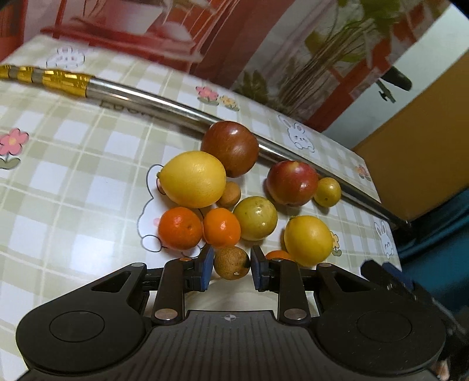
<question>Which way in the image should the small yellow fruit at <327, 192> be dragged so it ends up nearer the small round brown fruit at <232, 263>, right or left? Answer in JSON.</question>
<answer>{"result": "left"}</answer>
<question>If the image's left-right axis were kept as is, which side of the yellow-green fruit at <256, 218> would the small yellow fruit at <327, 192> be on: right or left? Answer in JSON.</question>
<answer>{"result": "right"}</answer>
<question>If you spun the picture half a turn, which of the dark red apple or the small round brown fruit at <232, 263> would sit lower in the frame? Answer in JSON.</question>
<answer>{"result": "the dark red apple"}</answer>
